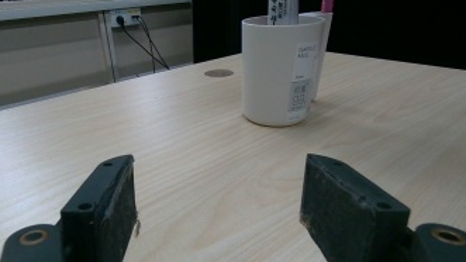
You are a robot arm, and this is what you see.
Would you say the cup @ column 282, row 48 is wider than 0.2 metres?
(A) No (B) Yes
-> (A)
